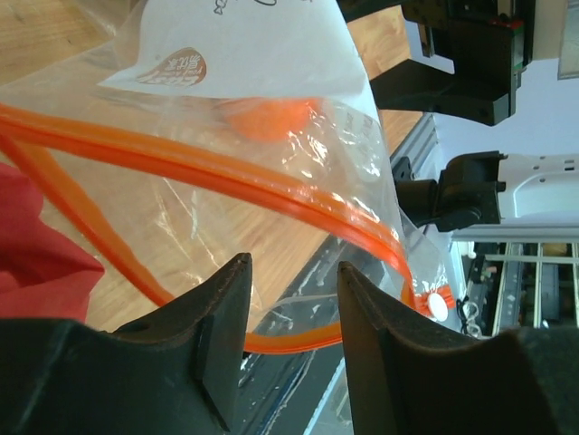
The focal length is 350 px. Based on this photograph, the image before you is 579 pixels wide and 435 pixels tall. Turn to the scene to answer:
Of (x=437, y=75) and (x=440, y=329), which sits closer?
(x=440, y=329)

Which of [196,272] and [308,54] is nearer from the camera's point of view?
[308,54]

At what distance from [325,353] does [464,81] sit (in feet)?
0.930

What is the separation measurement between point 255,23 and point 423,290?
0.510 ft

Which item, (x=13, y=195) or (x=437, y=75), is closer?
(x=13, y=195)

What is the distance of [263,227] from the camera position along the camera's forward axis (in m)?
0.303

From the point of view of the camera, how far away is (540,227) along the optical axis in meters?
0.728

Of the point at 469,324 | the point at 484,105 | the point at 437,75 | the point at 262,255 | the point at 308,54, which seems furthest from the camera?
the point at 469,324

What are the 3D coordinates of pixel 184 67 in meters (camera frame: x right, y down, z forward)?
(-0.039, -0.054, 0.124)

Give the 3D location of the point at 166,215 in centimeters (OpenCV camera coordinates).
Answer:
(-8.3, -0.4, 22.9)

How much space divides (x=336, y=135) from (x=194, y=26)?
66 mm

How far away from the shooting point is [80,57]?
186 millimetres

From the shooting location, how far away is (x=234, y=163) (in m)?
0.092

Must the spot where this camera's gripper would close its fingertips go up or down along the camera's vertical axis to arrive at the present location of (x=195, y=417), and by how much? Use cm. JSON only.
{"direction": "down", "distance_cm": 2.3}

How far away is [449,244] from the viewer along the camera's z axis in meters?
0.797

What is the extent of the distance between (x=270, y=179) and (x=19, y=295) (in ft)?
0.366

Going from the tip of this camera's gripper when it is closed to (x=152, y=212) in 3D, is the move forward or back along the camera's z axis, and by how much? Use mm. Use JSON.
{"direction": "forward", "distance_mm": 71}

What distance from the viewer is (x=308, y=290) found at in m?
0.356

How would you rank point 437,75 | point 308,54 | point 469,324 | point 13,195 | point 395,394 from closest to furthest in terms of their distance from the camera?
point 395,394 < point 308,54 < point 13,195 < point 437,75 < point 469,324

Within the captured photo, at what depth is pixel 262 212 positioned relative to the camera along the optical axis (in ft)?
0.993

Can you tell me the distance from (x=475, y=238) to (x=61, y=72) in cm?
82.7

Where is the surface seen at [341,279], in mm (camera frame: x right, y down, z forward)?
(18, 22, 134)

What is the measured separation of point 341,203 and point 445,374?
0.060m

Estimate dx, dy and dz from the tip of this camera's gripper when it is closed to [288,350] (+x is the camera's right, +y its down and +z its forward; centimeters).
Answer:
(-0.3, 4.6, 2.6)

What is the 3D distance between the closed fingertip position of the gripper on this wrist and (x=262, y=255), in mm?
155

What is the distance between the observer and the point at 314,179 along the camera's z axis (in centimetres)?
10.3

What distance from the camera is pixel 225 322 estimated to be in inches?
3.81
